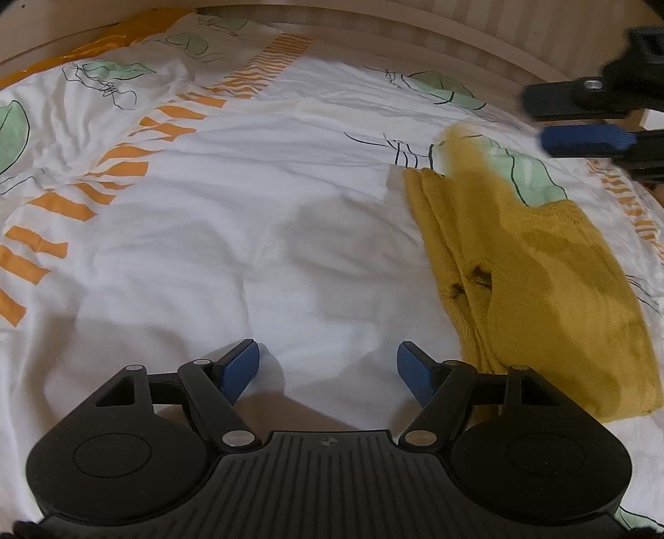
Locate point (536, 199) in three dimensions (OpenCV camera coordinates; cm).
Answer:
(26.7, -10.0, 32.2)

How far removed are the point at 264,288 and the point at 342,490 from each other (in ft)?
0.395

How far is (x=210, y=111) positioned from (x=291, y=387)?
0.330 m

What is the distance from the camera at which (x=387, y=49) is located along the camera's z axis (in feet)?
2.605

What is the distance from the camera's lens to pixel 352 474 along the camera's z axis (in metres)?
0.050

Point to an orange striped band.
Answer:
(124, 165)

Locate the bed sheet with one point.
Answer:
(270, 248)

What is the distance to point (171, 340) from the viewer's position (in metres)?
0.126

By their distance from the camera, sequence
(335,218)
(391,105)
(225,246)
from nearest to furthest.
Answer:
(225,246)
(335,218)
(391,105)

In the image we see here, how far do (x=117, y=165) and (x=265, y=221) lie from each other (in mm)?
174

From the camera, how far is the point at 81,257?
145mm

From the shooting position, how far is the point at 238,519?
38 mm

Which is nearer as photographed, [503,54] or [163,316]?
[163,316]

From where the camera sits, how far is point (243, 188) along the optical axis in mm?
214

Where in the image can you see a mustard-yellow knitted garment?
(535, 282)

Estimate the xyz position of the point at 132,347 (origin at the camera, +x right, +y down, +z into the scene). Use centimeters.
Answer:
(-9.0, 3.2, 11.8)

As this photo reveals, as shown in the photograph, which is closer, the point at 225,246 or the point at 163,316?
the point at 163,316

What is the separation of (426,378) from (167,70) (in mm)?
583

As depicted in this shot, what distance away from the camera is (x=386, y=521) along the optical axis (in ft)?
0.126

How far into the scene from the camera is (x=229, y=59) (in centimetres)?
52.2
